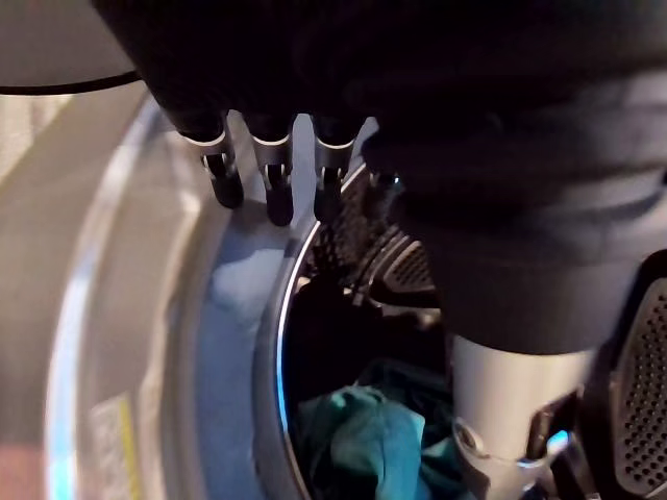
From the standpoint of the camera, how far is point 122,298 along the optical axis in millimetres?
155

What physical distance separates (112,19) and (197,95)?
0.023 m

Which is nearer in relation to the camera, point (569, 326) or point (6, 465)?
point (569, 326)

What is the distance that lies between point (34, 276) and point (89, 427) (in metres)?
0.083

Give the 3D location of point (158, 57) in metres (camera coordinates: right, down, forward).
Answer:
(-0.044, -0.049, 0.076)

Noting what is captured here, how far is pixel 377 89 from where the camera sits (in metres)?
0.060

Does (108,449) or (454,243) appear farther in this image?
(108,449)

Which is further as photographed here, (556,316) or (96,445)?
(96,445)

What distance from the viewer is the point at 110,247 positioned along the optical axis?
0.160 meters

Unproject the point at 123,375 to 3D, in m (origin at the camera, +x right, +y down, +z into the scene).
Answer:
(-0.100, 0.053, 0.146)

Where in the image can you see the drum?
(354,250)

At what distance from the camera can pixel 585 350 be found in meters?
0.065

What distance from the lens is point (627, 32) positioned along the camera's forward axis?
3.9cm

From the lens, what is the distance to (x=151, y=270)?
0.159 m

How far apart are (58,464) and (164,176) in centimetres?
14.2

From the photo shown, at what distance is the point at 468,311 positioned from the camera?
69 millimetres

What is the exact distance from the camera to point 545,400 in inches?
2.92

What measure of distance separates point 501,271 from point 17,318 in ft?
0.723
